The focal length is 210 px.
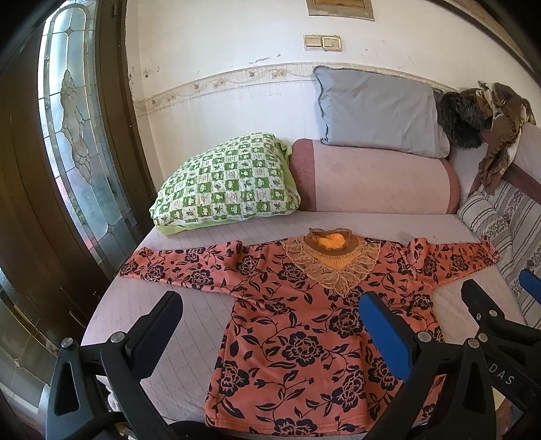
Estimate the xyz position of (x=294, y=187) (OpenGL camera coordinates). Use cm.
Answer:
(8.9, 15.9, -72.8)

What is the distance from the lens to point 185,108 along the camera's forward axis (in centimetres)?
90.0

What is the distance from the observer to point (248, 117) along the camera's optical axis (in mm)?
901

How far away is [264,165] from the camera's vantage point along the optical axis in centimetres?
67.1

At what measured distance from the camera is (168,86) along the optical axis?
2.698 ft

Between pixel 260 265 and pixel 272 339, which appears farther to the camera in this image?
pixel 260 265

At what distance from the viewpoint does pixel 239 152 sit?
2.305 ft

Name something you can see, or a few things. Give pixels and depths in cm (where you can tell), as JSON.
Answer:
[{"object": "grey pillow", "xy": [379, 112], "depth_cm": 66.7}, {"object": "green checked pillow", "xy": [227, 183], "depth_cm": 64.5}, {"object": "bed", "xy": [197, 338], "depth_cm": 36.5}, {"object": "glass door", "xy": [74, 135]}, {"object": "pink bolster", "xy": [375, 179], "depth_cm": 69.6}]

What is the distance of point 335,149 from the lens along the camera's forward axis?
767 millimetres

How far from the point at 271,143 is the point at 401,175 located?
53.5cm

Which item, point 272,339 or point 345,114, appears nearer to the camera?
point 272,339

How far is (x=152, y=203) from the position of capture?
113.1cm

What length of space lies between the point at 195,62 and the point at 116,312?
3.706 ft

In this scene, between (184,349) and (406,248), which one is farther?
(406,248)

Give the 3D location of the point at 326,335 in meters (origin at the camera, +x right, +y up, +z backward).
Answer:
(0.107, -0.197, -0.349)

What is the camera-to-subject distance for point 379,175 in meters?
0.69

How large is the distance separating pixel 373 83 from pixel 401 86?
0.444 ft

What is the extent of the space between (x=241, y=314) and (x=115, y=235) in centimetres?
87.4
